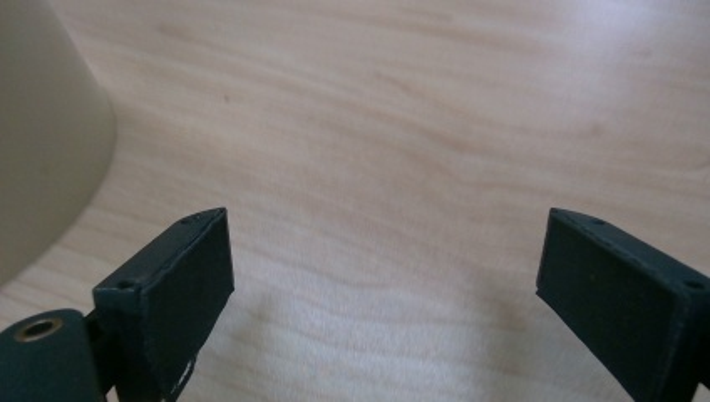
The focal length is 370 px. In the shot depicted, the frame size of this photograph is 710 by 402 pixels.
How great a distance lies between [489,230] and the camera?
0.408 ft

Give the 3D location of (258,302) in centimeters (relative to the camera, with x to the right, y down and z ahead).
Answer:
(-2.9, 3.1, 11.1)

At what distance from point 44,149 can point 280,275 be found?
8.1 centimetres

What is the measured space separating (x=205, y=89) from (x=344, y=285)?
0.358 ft

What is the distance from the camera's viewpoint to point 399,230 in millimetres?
124

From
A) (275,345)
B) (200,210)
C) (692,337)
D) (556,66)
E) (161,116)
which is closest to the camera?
(692,337)

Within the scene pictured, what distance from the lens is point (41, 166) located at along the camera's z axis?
0.359 feet

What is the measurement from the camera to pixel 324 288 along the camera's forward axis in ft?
0.371

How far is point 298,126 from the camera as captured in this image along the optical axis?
14.9 cm

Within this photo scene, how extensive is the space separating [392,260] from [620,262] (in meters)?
0.064

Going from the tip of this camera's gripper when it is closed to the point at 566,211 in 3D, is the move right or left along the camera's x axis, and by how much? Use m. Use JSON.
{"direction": "right", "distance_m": 0.041}

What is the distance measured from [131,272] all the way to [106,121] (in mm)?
107

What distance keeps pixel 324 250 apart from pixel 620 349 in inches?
3.16

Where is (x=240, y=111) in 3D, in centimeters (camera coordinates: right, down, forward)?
(-4.8, -3.8, 15.4)

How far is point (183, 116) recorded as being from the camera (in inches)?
5.98

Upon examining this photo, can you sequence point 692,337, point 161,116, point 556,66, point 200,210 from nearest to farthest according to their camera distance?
point 692,337
point 200,210
point 161,116
point 556,66

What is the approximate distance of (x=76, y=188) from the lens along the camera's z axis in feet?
0.404

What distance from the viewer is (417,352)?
10.3 cm

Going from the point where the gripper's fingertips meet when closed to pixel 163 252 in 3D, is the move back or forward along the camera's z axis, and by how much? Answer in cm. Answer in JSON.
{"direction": "back", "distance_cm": 4.5}

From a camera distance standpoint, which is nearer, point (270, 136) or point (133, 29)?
point (270, 136)

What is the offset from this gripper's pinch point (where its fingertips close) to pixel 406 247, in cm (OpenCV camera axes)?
(0.8, 0.9, 0.8)

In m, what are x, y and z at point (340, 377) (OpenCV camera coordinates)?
(-0.004, 0.049, 0.100)

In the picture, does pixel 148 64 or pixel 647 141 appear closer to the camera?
pixel 647 141

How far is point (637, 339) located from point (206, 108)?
15.8 cm

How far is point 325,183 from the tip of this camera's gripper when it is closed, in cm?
3.2

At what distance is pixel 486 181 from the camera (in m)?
0.135
